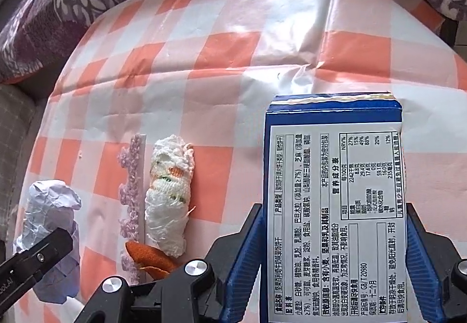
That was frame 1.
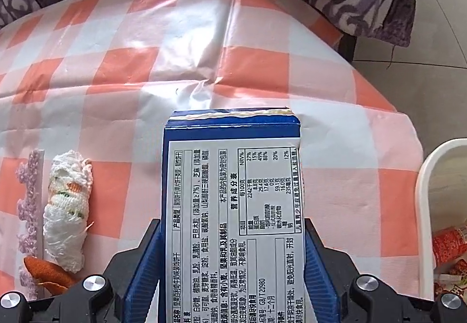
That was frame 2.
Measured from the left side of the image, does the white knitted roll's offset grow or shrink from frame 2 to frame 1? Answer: grow
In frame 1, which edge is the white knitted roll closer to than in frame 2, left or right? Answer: right
